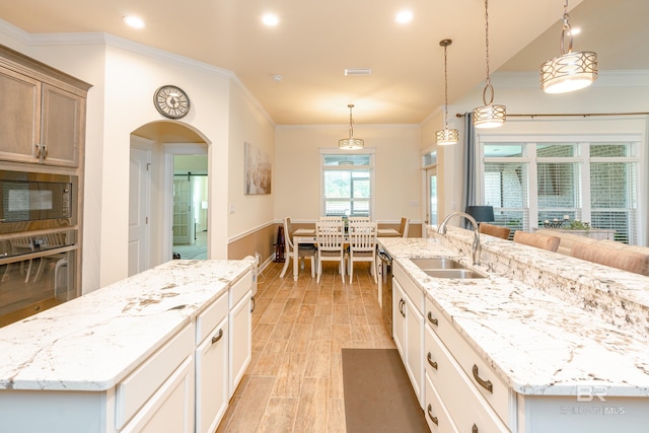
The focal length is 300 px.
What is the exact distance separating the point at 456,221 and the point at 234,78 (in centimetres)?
425

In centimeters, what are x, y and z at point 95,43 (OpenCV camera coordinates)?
(-230, -174, 298)

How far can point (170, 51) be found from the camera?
329 cm

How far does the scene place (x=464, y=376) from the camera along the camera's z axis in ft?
3.70

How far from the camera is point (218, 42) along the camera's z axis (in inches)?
122

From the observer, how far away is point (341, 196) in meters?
6.86

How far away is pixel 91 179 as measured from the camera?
2.95m

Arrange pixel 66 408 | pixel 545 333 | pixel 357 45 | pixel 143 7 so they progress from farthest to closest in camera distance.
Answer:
pixel 357 45
pixel 143 7
pixel 545 333
pixel 66 408

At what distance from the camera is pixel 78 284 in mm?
2789

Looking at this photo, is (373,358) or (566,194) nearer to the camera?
(373,358)

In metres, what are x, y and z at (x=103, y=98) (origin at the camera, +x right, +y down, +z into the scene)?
(-2.19, -1.17, 2.95)

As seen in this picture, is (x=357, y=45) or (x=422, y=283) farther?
(x=357, y=45)

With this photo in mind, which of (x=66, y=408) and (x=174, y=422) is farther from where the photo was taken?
(x=174, y=422)

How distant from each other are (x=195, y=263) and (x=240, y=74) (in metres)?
2.79

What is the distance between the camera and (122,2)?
2490 mm

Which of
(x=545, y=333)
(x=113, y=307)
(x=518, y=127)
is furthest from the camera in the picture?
(x=518, y=127)

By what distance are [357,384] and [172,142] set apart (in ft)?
14.4

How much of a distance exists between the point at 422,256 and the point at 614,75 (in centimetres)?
573

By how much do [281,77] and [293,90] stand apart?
0.52m

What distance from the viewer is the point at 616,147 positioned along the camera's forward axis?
539 centimetres

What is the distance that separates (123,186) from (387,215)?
16.6 feet

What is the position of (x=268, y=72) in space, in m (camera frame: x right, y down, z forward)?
(-0.74, -1.88, 3.88)

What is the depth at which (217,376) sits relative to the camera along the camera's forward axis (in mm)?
1557
